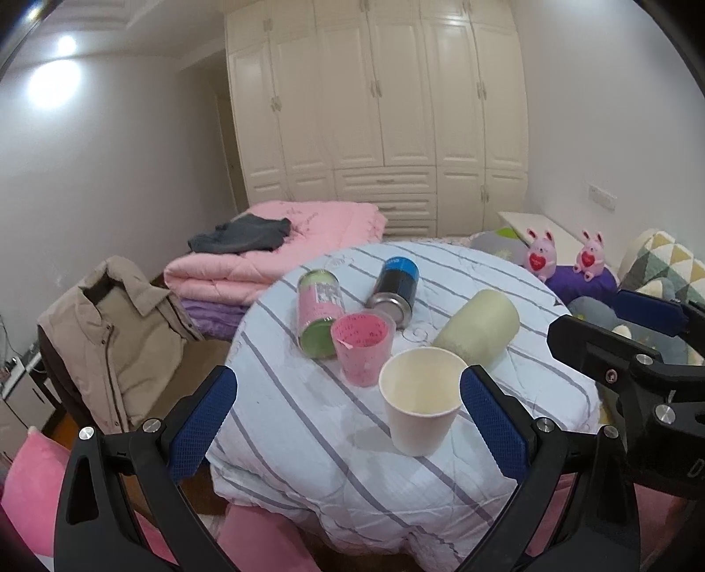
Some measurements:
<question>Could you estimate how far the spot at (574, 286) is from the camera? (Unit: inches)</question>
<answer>About 24.5 inches</answer>
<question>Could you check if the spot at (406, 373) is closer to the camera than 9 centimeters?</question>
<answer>No</answer>
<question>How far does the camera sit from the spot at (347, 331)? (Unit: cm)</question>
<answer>About 28.2 centimeters</answer>
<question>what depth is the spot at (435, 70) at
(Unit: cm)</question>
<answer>About 140.1 centimeters</answer>
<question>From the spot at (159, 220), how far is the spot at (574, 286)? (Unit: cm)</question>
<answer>About 314.8 centimeters</answer>
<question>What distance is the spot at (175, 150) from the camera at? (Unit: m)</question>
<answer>About 2.277 meters</answer>
